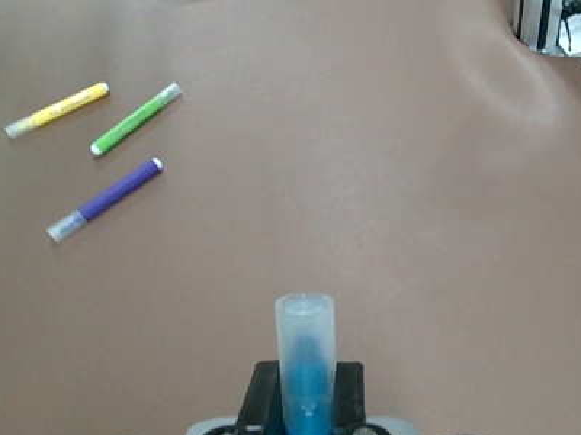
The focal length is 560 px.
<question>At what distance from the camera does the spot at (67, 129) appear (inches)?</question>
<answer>28.0</answer>
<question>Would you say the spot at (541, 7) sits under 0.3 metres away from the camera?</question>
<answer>nope</answer>
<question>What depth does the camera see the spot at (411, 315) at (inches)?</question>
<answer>17.8</answer>
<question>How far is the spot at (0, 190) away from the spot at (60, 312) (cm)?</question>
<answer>21.1</answer>
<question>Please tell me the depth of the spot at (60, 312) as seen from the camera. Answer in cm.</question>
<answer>53.3</answer>
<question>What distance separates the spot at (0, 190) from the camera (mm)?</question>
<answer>664</answer>
